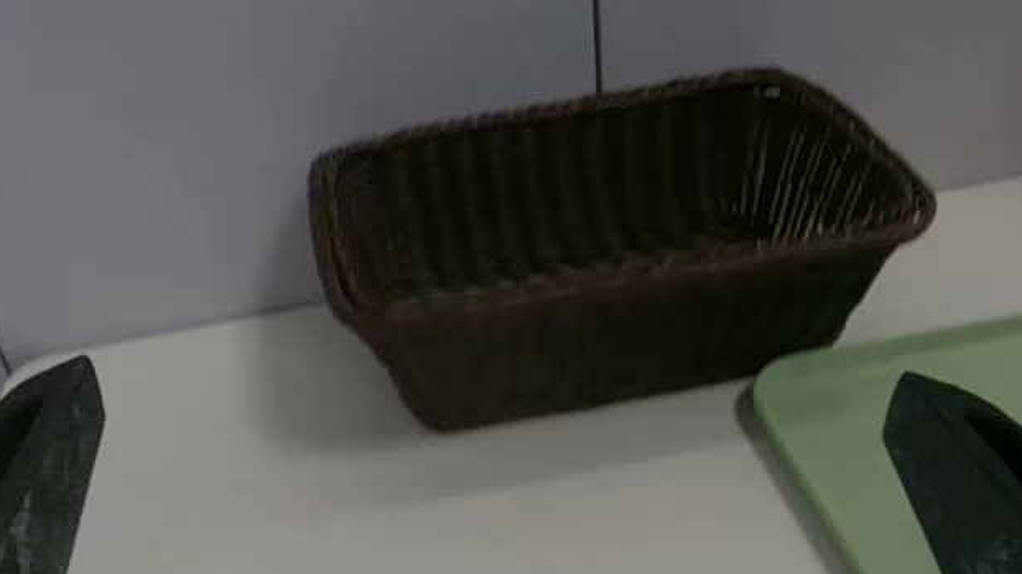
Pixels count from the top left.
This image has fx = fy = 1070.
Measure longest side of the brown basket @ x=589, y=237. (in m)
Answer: approx. 0.29 metres
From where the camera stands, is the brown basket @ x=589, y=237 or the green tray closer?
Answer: the green tray
